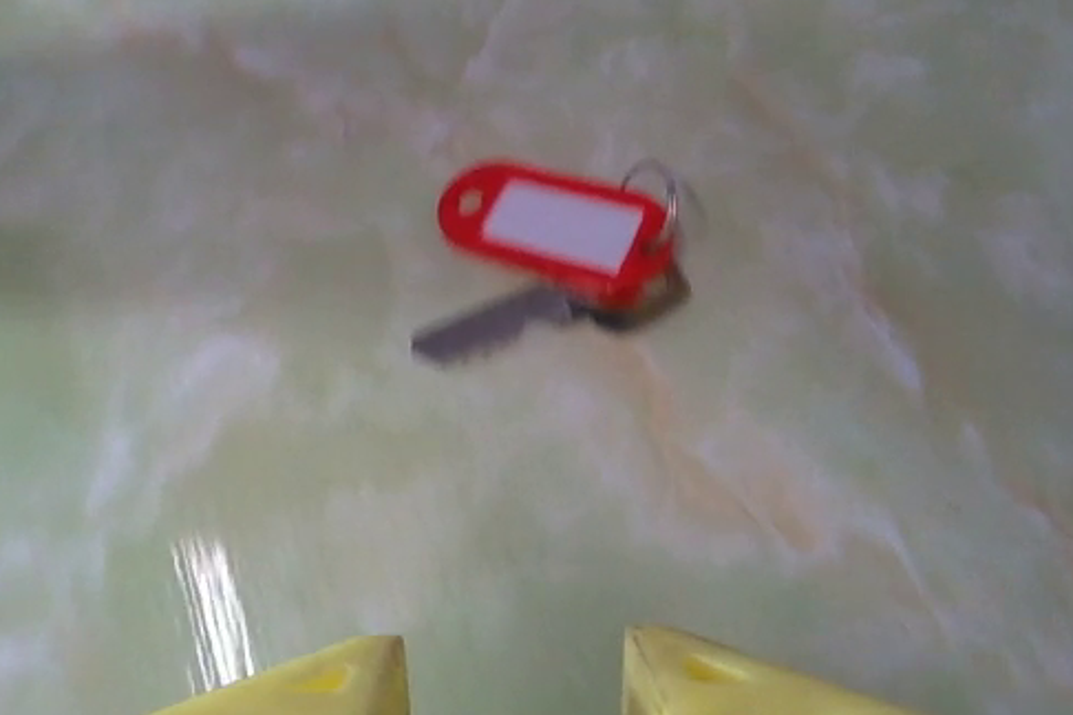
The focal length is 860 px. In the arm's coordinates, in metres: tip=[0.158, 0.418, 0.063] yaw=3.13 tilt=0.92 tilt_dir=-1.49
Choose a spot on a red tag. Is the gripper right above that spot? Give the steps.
Red tag: pixel (592, 237)
Spot straight below the gripper: (555, 708)
Error right in the picture ≈ 0.012 m
Error up in the picture ≈ 0.082 m
Picture right, in the arm's axes = (cos(yaw), sin(yaw)) = (cos(3.13), sin(3.13)) = (-1.000, 0.012)
Picture up, in the arm's axes = (-sin(yaw), cos(yaw)) = (-0.012, -1.000)
Move = error right × picture right + error up × picture up = 0.012 × (-1.000, 0.012) + 0.082 × (-0.012, -1.000) = (-0.013, -0.082) m
Target = tip + move = (0.158, 0.418) + (-0.013, -0.082) = (0.145, 0.336) m
Distance to move = √((-0.013)² + (-0.082)²) = 0.083 m
Lined up (within 0.02 m)? 0.083 ≥ 0.02, so no
